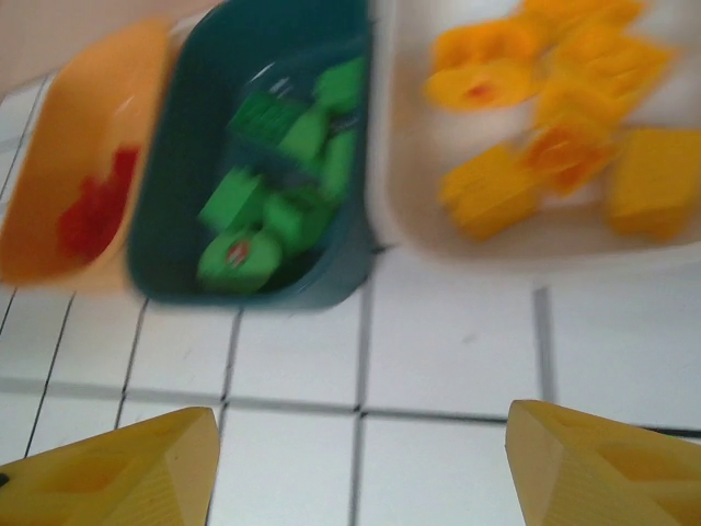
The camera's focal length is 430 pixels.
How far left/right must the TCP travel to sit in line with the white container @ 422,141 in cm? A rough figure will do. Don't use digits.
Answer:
Right: four centimetres.
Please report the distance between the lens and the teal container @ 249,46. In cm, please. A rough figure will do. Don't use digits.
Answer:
Thirty-five centimetres.
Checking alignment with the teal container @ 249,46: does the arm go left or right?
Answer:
Left.
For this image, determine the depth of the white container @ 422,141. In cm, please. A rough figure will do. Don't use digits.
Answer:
Twenty-seven centimetres.
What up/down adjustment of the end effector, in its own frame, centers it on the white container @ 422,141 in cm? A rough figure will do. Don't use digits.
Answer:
Up: two centimetres.
